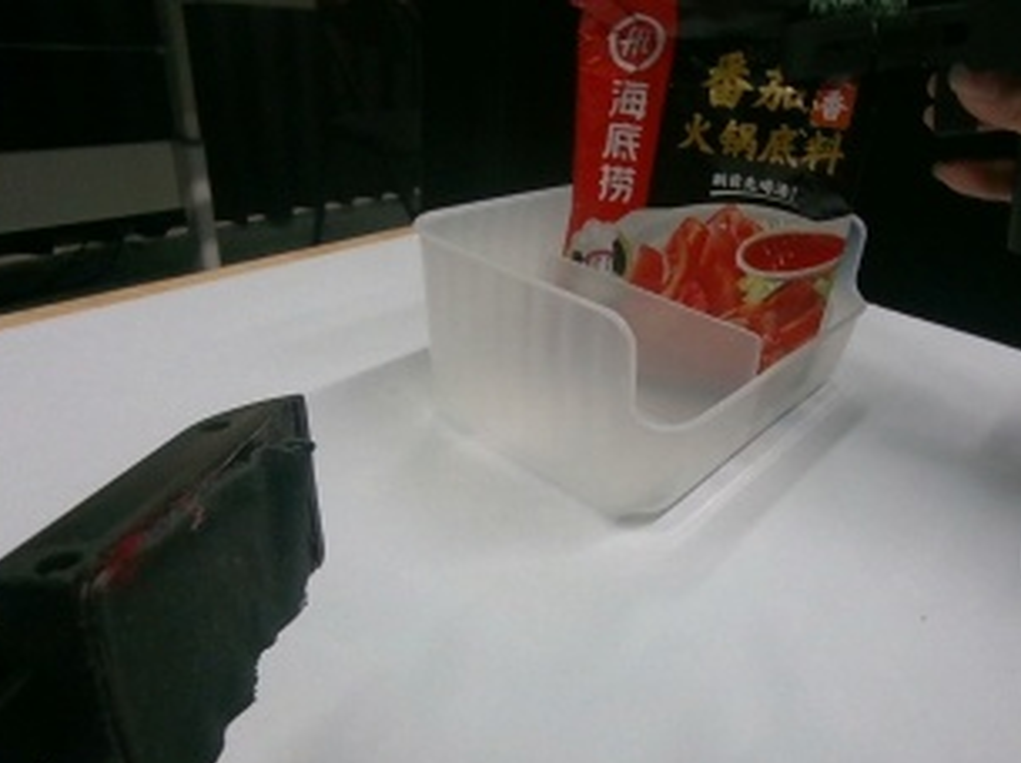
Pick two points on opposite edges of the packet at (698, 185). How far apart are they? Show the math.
Real span ≈ 13.7 cm
Endpoints: (574, 185), (855, 185)
Apparent span = 855 - 574 = 281 px
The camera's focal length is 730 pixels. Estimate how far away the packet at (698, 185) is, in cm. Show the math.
Distance = focal length · real span / apparent span = 730 · 13.7 / 281 = 35.6 cm
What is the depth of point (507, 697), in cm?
22.1
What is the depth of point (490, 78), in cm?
146.6
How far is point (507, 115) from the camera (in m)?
1.487
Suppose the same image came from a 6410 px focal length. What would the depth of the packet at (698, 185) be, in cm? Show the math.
Distance = focal length · real span / apparent span = 6410 · 13.7 / 281 = 312.5 cm
